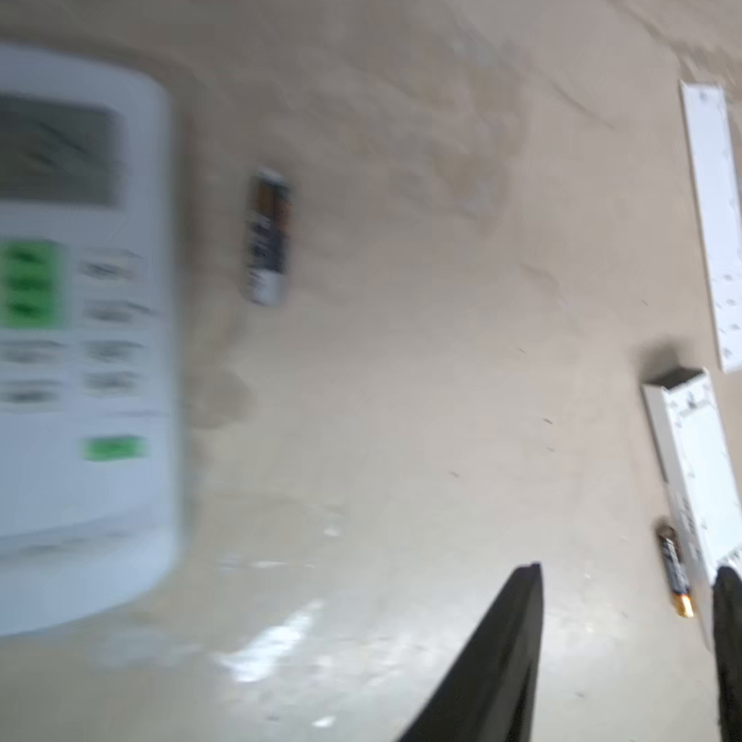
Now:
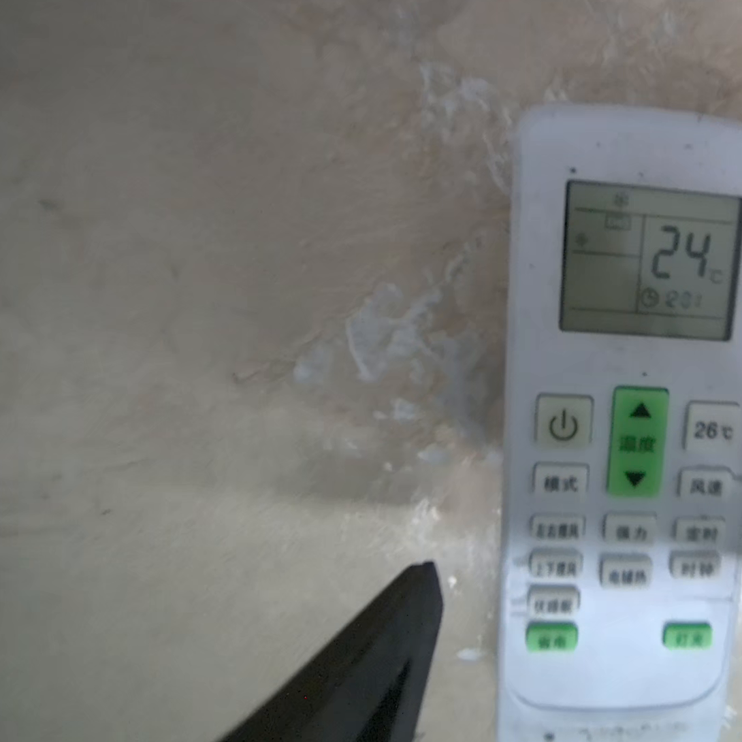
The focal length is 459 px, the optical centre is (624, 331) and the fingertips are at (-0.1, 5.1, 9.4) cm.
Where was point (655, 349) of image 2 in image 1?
[38, 211]
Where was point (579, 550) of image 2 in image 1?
out of view
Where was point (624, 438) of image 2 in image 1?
[12, 279]
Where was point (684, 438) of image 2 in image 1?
[79, 278]
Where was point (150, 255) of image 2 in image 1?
out of view
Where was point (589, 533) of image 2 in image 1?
out of view
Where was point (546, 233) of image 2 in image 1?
out of view
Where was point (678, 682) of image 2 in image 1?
[112, 492]
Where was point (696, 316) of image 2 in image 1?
[79, 188]
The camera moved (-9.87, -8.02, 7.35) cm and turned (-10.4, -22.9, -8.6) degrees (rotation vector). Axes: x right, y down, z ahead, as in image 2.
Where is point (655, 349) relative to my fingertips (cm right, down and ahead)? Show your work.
In image 1: (38, 211)
Lens distortion: small
With the camera's turn undone = (38, 211) rotated by (10.4, 22.9, 8.6) degrees = (370, 113)
Disparity in x = 370 - 655 = -285 px
Pixels from centre = 370 - 624 = -254 px
Depth = (focal length * move right - pixels from centre * move ahead) / disparity = (459 * (-9.87) - (-254) * 7.35) / (-285) = (-4530.33 - (-1866.9)) / (-285) = -2663.43 / (-285) = 9.3 cm
Right of the camera = (x - centre x) * depth / focal length = (655 - 624) * 9.3 / 459 = 0.6 cm
Down from the camera = (y - centre y) * depth / focal length = (349 - 331) * 9.3 / 459 = 0.4 cm
Offset = (right, down, depth) - fingertips = (0.6, 0.4, 9.3) - (-0.1, 5.1, 9.4) = (0.7, -4.7, -0.1) cm
Between the fingers? no
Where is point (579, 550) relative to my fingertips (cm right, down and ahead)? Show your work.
In image 1: out of view, so can't triangulate
Estimated depth ~ 9.8 cm
Right of the camera ~ -1.0 cm
Down from the camera ~ 4.4 cm
Offset = (right, down, depth) - fingertips = (-1.0, 4.4, 9.8) - (-0.1, 5.1, 9.4) = (-0.9, -0.7, 0.4) cm
Between the fingers? maybe
